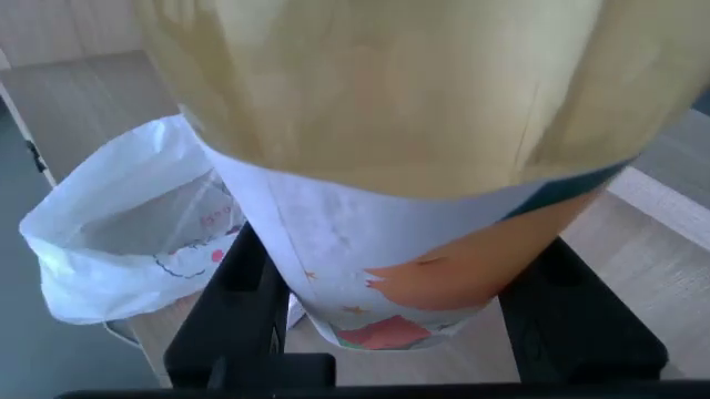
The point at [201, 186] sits 53.1 cm from the camera.
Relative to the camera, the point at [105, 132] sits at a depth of 58.0 cm.
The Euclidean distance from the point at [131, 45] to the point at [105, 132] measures 26.2 cm.
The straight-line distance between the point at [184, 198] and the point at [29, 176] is 128.8 cm.
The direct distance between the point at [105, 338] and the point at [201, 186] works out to 79.2 cm.
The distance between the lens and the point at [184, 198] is 50.7 cm.
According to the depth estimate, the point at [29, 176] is 134.6 cm from the camera.
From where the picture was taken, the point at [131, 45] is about 73.3 cm away.
